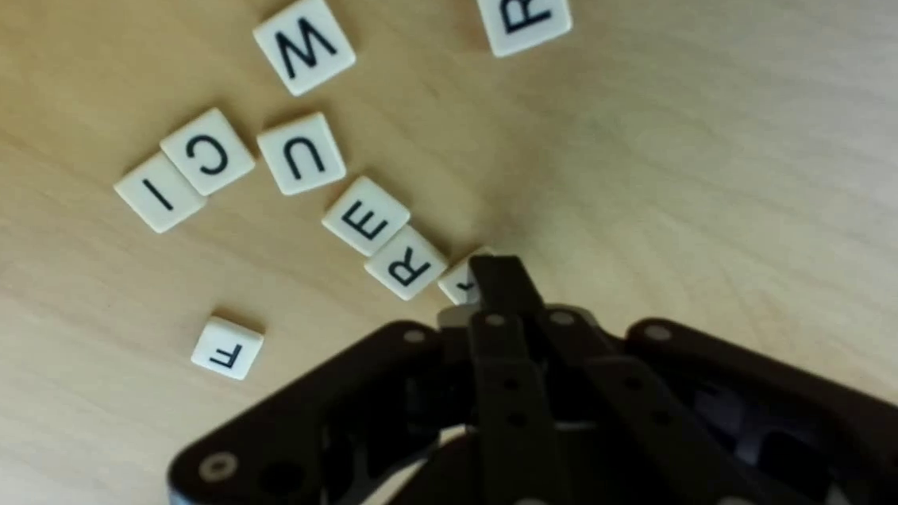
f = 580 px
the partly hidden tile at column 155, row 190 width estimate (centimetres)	1.8
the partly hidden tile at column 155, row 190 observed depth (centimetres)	15.9
